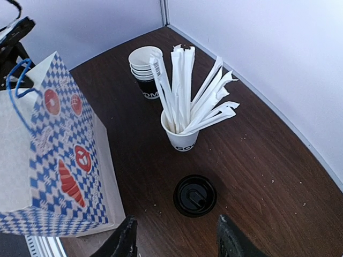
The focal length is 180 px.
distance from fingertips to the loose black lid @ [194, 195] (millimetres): 292
